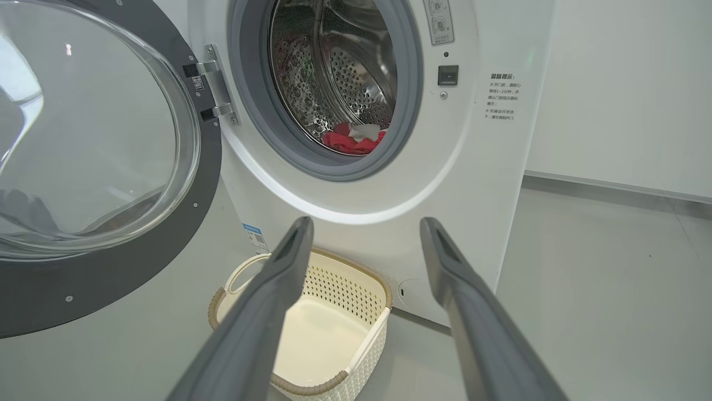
Input: Along the viewing direction, how far away is the washing machine near (489, 184)? No need to be exact. Write numbers in words.
Output: Three hundred thirty-three millimetres.
Input: Along the viewing direction, how far away is the hinge near (214, 83)? No need to be exact. Write numbers in words.
Output: Four hundred seventy-three millimetres.
Input: Along the viewing direction, how far away is the point at (493, 120)? No need to be exact. Write numbers in words.
Output: Two hundred ninety-four millimetres.
Input: Along the viewing direction, how far away is the point at (483, 209)? No need to be exact. Write numbers in words.
Output: Three hundred fifty-three millimetres.
Input: Along the viewing direction, how far away is the point at (353, 198)? No need to be exact. Write numbers in words.
Output: Four hundred seventy-one millimetres.
